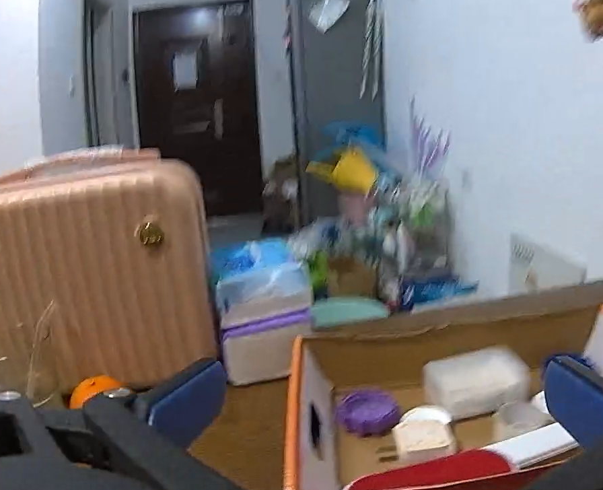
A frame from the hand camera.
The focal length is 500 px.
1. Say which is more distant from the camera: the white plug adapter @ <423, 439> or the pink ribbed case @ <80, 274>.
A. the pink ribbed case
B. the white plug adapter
A
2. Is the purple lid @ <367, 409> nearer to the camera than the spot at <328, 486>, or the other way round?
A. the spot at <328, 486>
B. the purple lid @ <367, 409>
A
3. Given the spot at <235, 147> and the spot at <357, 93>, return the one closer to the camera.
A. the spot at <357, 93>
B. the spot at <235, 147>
A
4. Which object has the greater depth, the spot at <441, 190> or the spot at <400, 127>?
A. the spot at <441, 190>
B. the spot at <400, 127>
B
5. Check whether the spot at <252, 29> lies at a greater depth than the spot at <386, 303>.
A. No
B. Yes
B
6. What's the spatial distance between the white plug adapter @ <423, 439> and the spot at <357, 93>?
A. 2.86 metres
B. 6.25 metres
A
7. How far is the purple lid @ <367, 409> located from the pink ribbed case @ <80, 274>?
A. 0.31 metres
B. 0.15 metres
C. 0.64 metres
A
